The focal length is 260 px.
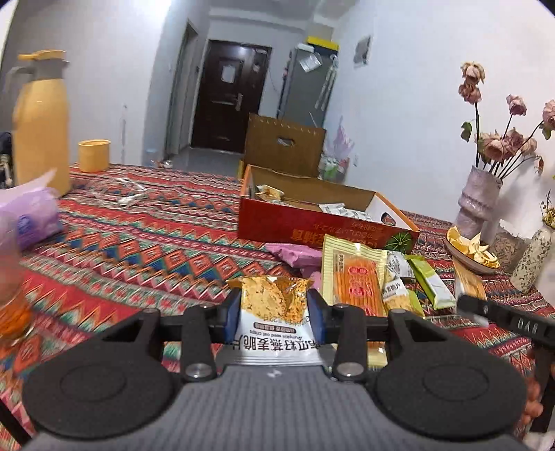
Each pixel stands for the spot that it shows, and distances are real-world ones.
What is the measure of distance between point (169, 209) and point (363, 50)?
2.330 m

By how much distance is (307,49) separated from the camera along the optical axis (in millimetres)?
2491

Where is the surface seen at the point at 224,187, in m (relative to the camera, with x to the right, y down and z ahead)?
(-0.126, -0.108, 0.619)

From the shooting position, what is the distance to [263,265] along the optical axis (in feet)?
1.192

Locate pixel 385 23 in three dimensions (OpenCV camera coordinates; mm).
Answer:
(879, -1669, 1444)

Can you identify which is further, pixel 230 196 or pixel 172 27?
pixel 172 27

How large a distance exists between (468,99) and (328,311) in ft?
2.540

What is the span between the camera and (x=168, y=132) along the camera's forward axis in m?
3.329

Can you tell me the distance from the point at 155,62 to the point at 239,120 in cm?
244.6

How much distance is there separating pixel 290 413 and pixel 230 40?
5.051m

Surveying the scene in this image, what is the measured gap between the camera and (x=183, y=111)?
3.686 meters

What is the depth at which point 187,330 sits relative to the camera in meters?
0.080

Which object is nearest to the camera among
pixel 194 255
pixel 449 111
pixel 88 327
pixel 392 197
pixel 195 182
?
pixel 88 327

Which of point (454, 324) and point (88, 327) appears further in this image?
point (454, 324)

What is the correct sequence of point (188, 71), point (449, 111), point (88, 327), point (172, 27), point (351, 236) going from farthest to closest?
point (188, 71) > point (172, 27) > point (449, 111) > point (351, 236) > point (88, 327)

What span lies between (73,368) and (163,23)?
9.823 feet

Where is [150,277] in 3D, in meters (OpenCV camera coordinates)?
(-0.152, 0.055, 0.284)

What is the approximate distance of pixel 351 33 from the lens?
7.054 ft

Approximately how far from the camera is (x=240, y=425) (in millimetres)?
41

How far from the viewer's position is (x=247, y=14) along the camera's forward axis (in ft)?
10.722

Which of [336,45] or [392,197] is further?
[336,45]

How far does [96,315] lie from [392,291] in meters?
0.347

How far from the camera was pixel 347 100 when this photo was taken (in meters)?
2.231
